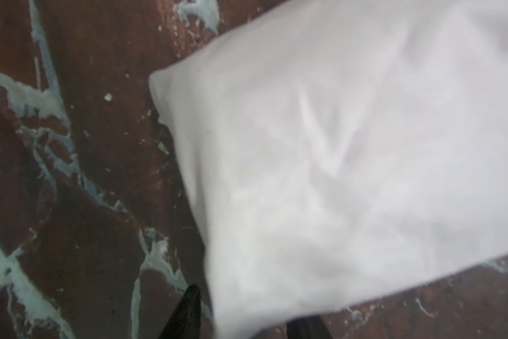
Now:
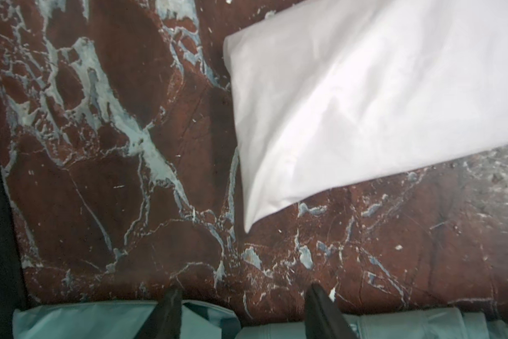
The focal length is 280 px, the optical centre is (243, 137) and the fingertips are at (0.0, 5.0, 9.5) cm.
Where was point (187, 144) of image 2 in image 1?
[71, 276]
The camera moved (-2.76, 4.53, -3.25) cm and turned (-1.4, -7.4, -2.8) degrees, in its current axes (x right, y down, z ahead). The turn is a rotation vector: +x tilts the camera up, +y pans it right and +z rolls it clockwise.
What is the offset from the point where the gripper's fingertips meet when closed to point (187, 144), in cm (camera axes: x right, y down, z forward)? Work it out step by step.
Same point in image 1: (71, 276)
Lens distortion: small
Corrected for the turn = (71, 276) rotated by (1.4, 7.4, 2.8) degrees = (113, 252)
Disparity in y = 252 - 144 = 108 px
Pixels from centre = 252 - 137 = 115 px
Depth = (focal length * move down - pixels from centre * move ahead) / disparity = (280 * 4.53 - 115 * (-3.25)) / 108 = (1268.4 - (-373.75)) / 108 = 1642.15 / 108 = 15.2 cm
Right of the camera = (x - centre x) * depth / focal length = (187 - 243) * 15.2 / 280 = -3.0 cm
Down from the camera = (y - centre y) * depth / focal length = (144 - 137) * 15.2 / 280 = 0.4 cm
From the fingertips = (right, down, depth) - fingertips = (-3.0, 0.4, 15.2) - (0.0, 5.0, 9.5) = (-3.0, -4.6, 5.7) cm
Between the fingers? no
